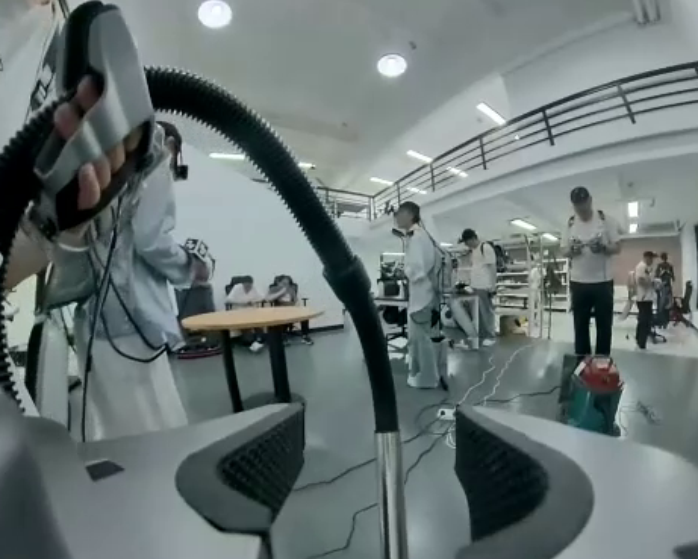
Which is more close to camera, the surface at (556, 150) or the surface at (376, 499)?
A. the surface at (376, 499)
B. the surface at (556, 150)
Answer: A.
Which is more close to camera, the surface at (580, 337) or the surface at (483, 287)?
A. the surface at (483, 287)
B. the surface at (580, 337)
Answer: B.
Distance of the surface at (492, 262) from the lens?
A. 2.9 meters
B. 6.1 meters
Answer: A.
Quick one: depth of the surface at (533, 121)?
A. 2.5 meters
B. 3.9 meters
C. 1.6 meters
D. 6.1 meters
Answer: A.
